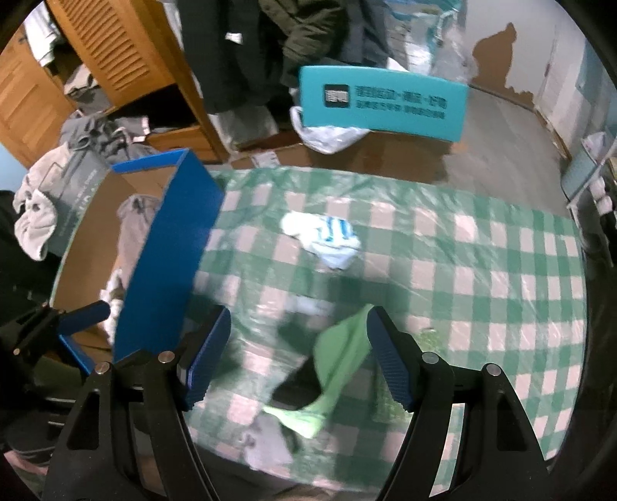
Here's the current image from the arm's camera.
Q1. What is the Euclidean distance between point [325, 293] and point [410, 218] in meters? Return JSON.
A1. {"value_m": 0.147}

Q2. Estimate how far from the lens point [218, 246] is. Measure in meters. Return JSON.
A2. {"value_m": 0.315}

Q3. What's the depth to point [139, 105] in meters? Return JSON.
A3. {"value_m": 0.782}

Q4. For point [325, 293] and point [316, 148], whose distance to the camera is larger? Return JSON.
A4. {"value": "point [316, 148]"}

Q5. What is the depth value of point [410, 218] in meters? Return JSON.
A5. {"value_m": 0.286}

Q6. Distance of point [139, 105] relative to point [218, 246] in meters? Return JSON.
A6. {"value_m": 1.041}

